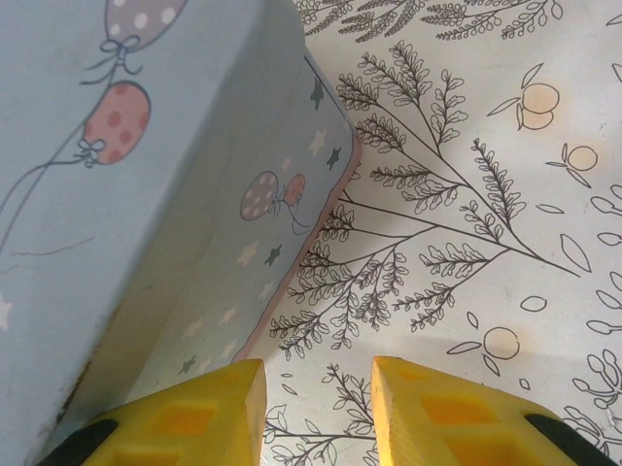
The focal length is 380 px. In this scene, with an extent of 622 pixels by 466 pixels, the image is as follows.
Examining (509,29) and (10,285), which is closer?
(10,285)

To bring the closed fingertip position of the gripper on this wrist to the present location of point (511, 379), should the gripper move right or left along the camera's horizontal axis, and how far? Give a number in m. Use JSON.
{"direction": "right", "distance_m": 0.053}

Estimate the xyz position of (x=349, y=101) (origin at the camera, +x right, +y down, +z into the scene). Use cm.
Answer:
(1.2, -4.3, 12.4)

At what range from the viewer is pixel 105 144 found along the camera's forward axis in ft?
0.193

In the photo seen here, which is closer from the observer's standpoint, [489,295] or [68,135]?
[68,135]

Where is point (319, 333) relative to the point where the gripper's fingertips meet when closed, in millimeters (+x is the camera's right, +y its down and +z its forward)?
(1, -4, 28)

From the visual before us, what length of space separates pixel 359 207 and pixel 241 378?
6.4 centimetres

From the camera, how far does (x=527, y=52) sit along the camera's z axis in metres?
0.108

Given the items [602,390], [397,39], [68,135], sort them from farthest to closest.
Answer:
[397,39], [602,390], [68,135]

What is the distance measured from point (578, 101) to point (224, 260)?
0.340ft

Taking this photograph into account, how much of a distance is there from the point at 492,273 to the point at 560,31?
0.233ft

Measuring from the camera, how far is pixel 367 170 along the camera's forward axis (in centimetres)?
12.0

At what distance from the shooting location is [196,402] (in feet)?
0.229

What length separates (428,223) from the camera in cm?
11.3

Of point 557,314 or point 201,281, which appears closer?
point 201,281

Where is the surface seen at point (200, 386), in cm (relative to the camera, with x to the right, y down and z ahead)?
(-2.3, 3.1, 7.5)

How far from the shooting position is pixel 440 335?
0.359ft

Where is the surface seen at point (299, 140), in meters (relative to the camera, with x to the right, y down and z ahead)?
(-0.003, -0.020, 0.083)

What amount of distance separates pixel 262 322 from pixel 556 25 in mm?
124

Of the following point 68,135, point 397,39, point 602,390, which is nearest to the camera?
point 68,135

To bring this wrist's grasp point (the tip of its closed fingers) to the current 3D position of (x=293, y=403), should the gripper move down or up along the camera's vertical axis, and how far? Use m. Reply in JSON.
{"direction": "down", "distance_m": 0.019}

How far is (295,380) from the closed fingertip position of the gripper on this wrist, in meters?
0.032

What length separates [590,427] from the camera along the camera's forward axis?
0.315 feet

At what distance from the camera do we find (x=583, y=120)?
0.336ft

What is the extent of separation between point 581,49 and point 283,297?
4.46 inches

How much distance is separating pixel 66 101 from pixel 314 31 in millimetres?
93

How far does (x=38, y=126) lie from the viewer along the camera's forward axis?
0.063 m
